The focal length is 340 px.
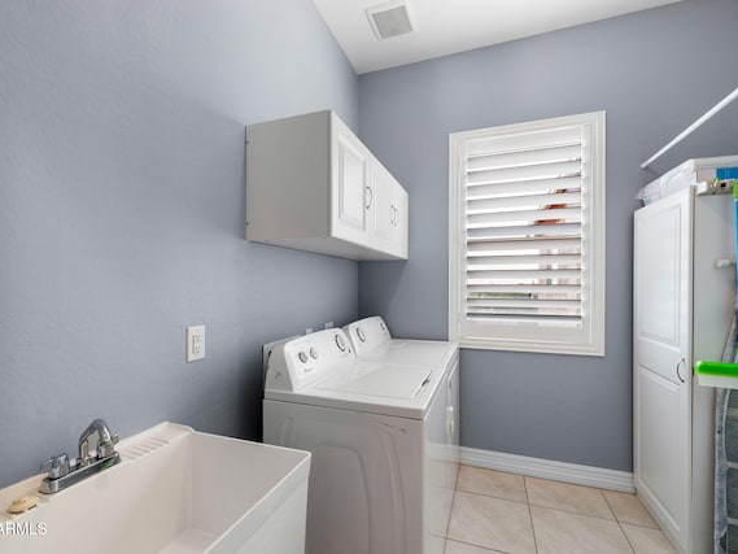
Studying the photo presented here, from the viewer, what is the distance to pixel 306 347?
5.06 feet

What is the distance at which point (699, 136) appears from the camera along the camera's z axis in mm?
2039

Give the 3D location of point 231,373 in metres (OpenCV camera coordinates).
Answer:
(-0.56, 0.39, 1.40)

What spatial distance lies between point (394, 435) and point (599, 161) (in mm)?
2166

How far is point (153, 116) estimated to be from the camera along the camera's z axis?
1.09 metres

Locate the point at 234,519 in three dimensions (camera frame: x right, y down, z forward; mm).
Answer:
(-379, 683, 963)

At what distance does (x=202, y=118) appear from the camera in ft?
4.18

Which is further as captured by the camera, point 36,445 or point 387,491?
point 387,491

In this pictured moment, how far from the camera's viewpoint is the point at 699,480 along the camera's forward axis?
153 cm

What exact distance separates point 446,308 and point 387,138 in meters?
1.41

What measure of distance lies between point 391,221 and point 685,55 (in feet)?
6.74

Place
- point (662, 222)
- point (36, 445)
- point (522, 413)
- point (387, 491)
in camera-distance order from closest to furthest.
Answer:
point (36, 445)
point (387, 491)
point (662, 222)
point (522, 413)

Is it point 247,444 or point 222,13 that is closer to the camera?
point 247,444

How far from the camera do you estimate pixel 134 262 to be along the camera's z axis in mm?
1031

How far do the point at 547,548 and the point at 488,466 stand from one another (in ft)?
2.39

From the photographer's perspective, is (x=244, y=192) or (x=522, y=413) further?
(x=522, y=413)

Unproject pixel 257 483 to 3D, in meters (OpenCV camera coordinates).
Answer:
(-0.31, 0.58, 0.96)

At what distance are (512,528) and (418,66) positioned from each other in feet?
10.2

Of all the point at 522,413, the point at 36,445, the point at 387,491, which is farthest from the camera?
the point at 522,413

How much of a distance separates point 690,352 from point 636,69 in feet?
5.92

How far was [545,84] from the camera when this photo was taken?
2.36m

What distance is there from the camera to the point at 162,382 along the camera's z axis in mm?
1121

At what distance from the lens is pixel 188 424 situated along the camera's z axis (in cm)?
121
